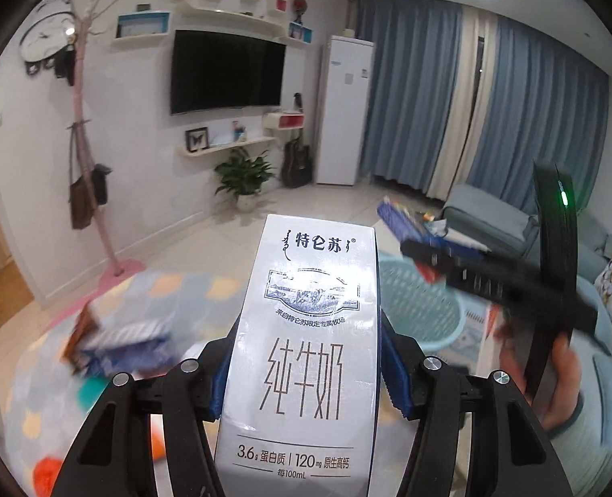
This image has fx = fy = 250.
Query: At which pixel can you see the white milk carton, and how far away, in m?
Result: (308,351), 0.09 m
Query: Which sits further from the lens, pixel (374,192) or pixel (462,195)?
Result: Pixel (374,192).
